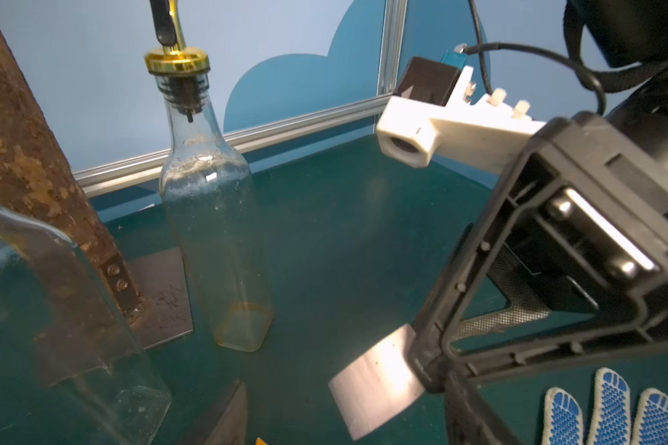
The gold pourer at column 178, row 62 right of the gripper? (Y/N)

N

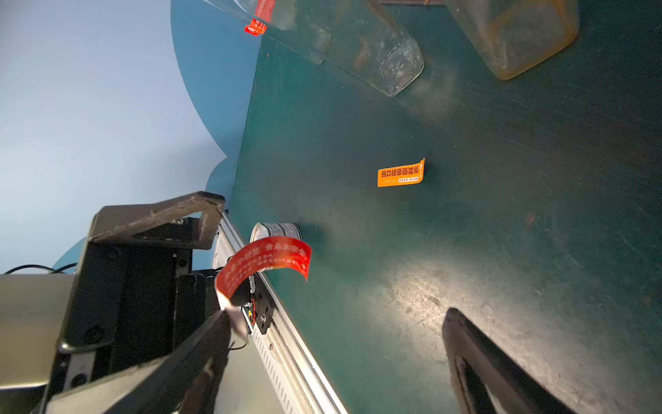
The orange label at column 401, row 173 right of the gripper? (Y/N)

Y

